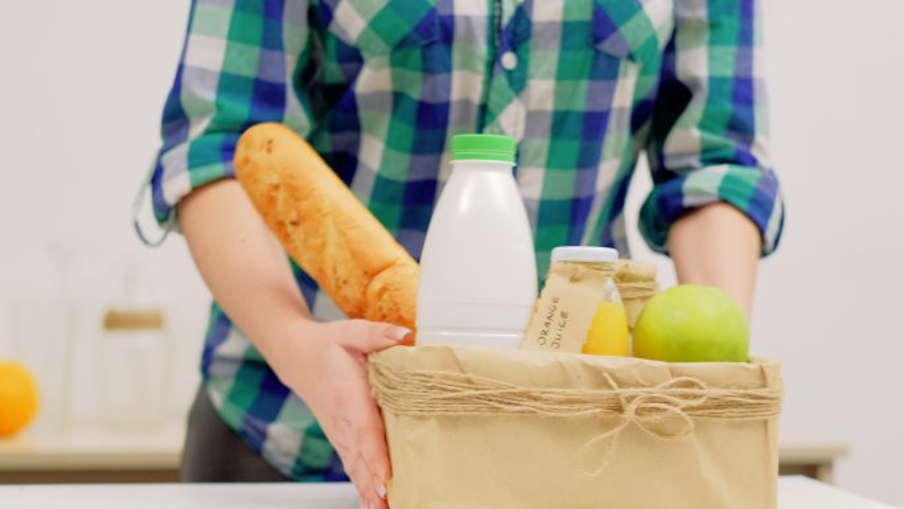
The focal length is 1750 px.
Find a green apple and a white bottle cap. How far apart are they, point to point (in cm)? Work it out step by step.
Green apple: pixel (691, 327), depth ≈ 114.1 cm
White bottle cap: pixel (584, 254), depth ≈ 117.6 cm
Offset across the image ≈ 8.2 cm
Depth offset = 117.6 - 114.1 = 3.5 cm
Distance = √(offset across the image² + depth offset²) = √(8.2² + 3.5²) = 8.9 cm
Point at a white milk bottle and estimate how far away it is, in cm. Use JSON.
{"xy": [479, 251], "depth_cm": 115.9}
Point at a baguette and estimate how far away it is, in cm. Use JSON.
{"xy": [325, 226], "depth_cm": 129.9}
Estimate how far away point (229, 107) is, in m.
1.53
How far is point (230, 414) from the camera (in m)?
1.68
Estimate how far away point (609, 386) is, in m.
1.11
